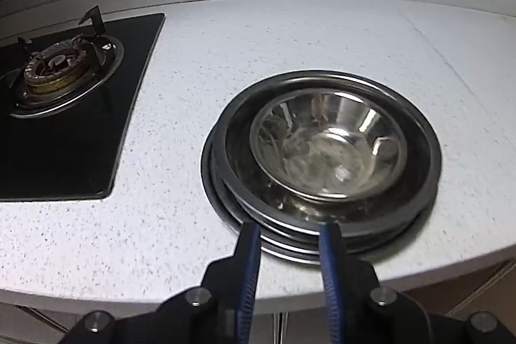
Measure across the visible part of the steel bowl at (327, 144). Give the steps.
Real size ≈ 12.9 cm
Edges: (250, 147), (406, 143)
Apparent size = √((406 - 250)² + (147 - 143)²) = 156 px
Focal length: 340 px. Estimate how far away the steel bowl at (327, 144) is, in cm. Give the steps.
Distance from the camera = focal length · real size / apparent size = 340 · 12.9 / 156 = 28.1 cm
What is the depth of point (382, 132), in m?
0.29
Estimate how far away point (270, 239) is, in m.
0.23
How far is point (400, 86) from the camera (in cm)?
40.7
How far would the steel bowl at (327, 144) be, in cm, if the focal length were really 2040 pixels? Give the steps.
Distance from the camera = focal length · real size / apparent size = 2040 · 12.9 / 156 = 168.7 cm
